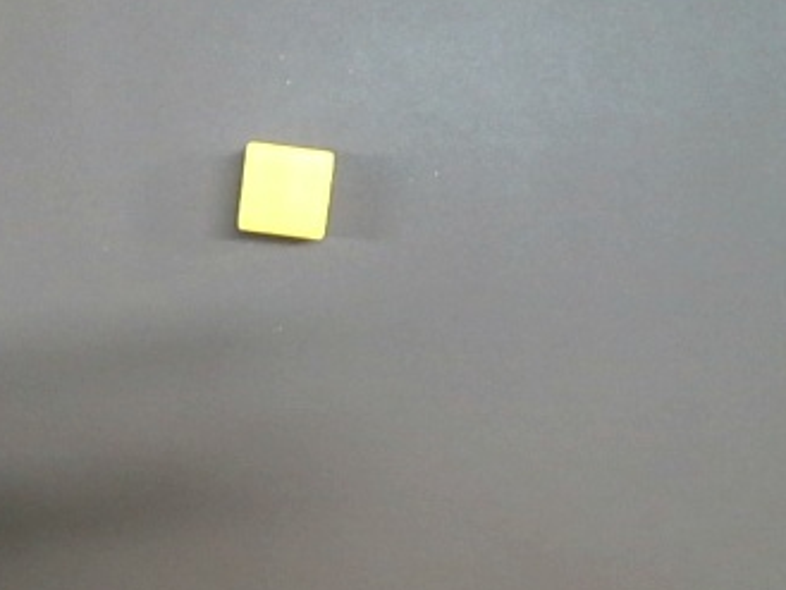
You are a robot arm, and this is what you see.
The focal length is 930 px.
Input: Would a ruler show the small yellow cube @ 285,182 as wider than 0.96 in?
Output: Yes
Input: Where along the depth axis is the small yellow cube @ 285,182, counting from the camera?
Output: About 0.538 m
